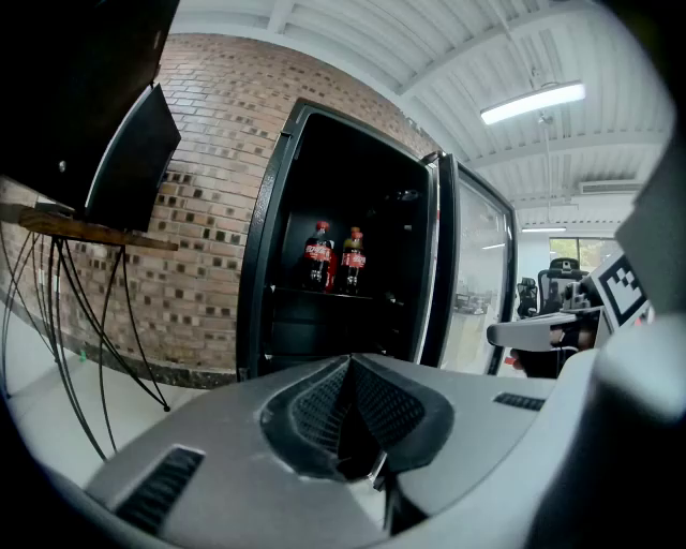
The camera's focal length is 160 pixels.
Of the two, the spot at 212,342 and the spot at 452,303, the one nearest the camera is the spot at 452,303.
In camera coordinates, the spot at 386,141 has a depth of 31.4 cm.
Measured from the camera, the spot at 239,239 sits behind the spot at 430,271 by 40.4 cm.
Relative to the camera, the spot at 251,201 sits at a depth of 77.4 cm.
